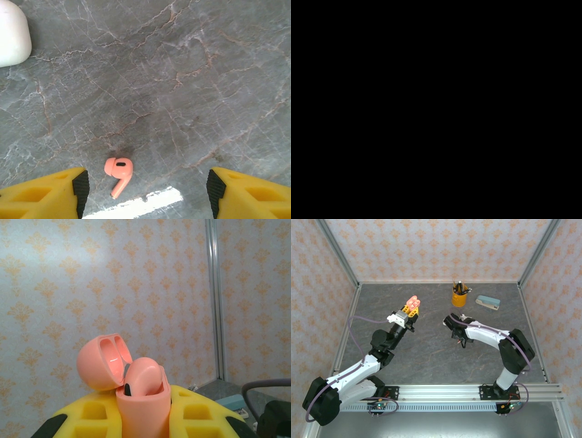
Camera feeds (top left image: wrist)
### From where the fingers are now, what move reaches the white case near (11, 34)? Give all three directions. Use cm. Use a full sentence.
The arm brings its fingertips to the white case near (11, 34) by translating the gripper 9.1cm to the left, 6.5cm up and 5.9cm forward.

